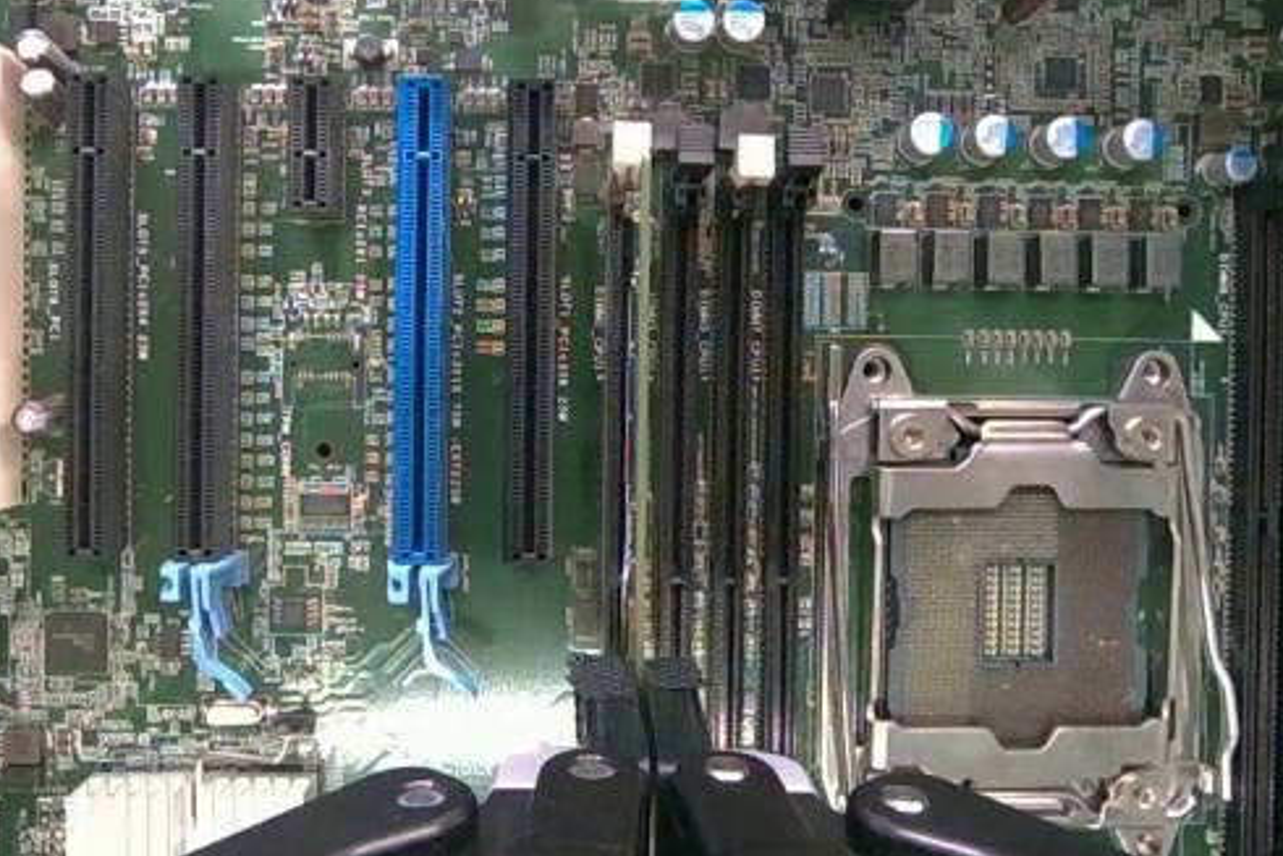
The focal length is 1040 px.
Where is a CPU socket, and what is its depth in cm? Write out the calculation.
Position in the image: (1019, 629)
Endpoints: (821, 599), (1213, 607)
Span in pixels = √((1213 - 821)² + (607 - 599)²) = 392 px
Actual span ≈ 7.9 cm
Distance from the camera = focal length · actual span / span in pixels = 1040 · 7.9 / 392 = 21.0 cm
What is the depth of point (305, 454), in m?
0.200
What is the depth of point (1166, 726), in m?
0.201
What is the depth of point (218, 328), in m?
0.197
